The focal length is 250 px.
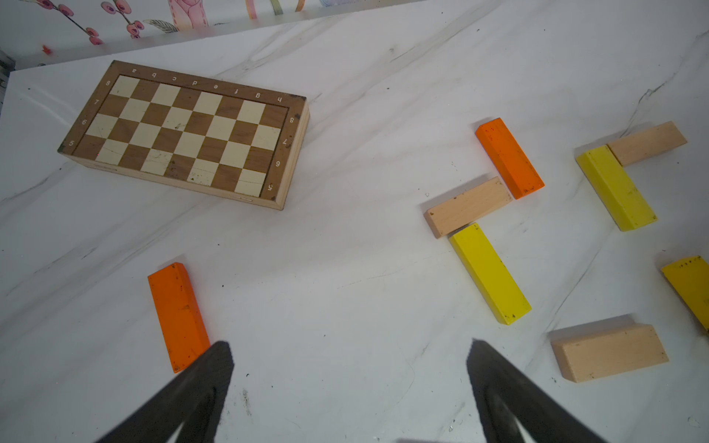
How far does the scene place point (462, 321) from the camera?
241 mm

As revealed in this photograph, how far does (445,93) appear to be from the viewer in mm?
318

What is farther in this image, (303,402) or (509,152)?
(509,152)

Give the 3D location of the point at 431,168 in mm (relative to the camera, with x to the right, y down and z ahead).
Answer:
(92, -51, 288)

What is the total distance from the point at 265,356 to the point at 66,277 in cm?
21.9

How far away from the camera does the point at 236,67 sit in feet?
1.09

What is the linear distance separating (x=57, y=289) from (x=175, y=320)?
0.450ft

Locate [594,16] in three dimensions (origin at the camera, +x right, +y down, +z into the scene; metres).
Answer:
(0.350, -0.269, 0.357)

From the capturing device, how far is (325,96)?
317 millimetres

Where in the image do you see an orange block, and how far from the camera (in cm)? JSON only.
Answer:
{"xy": [176, 314], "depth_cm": 22.9}

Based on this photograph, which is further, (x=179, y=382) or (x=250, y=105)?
(x=250, y=105)

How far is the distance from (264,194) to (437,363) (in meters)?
0.22

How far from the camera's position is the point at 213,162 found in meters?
0.26

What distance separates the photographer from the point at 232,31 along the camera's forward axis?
367 millimetres

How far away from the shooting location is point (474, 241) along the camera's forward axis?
0.25 m

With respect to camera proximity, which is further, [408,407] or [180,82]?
[180,82]

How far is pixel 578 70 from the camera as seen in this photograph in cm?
32.8

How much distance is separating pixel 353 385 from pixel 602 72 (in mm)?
471
